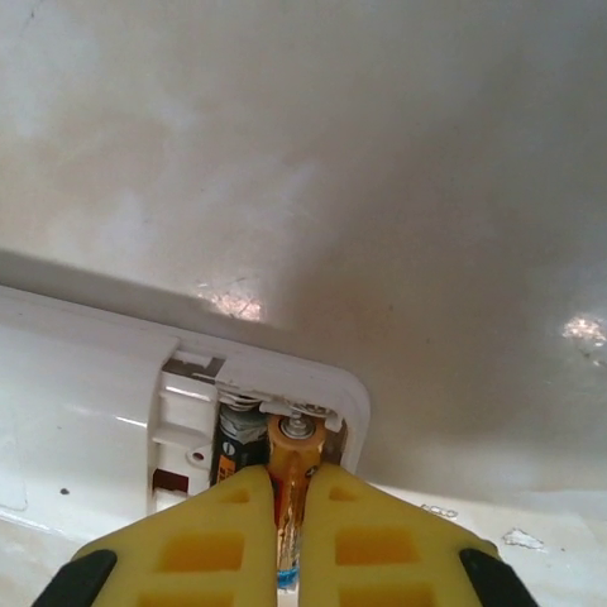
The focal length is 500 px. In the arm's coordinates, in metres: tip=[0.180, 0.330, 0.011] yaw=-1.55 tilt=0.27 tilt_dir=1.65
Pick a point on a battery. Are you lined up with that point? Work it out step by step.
Battery: at (242, 433)
Going straight down, the gripper lands at: (292, 469)
Gap right in the picture ≈ -0.007 m
Gap up in the picture ≈ 0.017 m
Picture right, in the arm's axes = (cos(yaw), sin(yaw)) = (cos(-1.55), sin(-1.55)) = (0.021, -1.000)
Picture up, in the arm's axes = (-sin(yaw), cos(yaw)) = (1.000, 0.021)
Move = gap right × picture right + gap up × picture up = -0.007 × (0.021, -1.000) + 0.017 × (1.000, 0.021) = (0.017, 0.007) m
New position = tip + move = (0.180, 0.330) + (0.017, 0.007) = (0.197, 0.337) m
Length of the move = √(0.017² + 0.007²) = 0.018 m
Lined up (within 0.02 m)? 0.018 < 0.02, so yes
